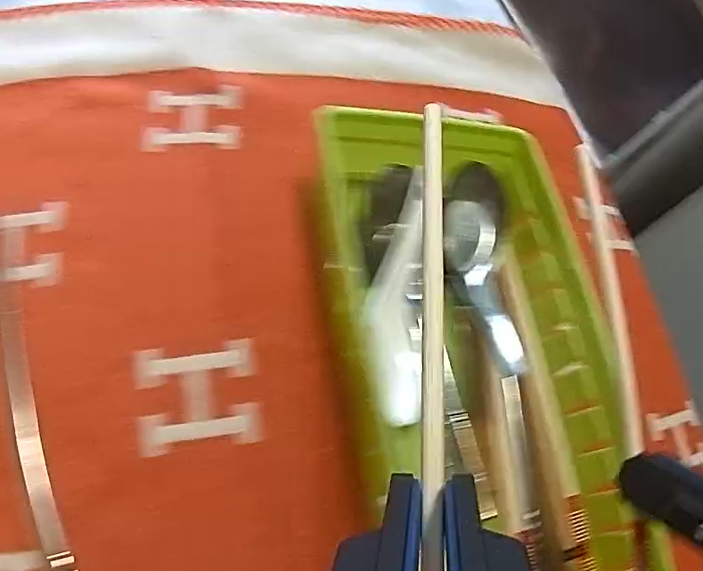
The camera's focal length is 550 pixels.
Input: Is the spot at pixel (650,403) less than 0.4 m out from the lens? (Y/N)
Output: Y
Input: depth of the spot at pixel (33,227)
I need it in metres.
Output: 0.228 m or so.
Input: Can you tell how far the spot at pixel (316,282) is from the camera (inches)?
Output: Around 10.1 in.
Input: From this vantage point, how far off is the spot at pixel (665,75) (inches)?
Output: Its depth is about 23.7 in.
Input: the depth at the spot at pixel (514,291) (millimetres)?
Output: 281 mm, roughly.
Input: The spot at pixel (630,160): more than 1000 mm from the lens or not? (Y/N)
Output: N
